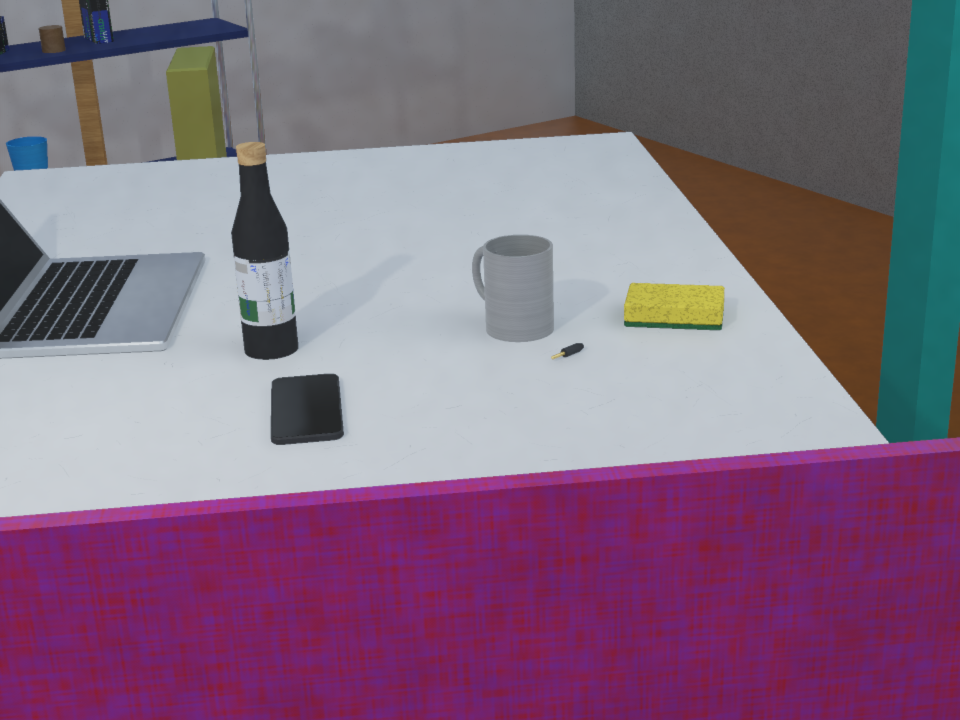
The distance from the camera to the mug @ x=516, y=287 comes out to 5.0 feet.
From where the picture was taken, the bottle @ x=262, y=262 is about 4.9 feet away.
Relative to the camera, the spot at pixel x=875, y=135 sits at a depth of 14.7 feet.
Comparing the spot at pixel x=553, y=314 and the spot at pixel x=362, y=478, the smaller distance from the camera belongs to the spot at pixel x=362, y=478.
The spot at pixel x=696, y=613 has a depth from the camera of 3.5 feet.
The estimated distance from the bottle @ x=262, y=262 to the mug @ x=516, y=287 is 0.9 feet.
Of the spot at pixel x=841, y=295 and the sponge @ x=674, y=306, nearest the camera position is the sponge @ x=674, y=306.
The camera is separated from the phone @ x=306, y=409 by 4.6 feet.
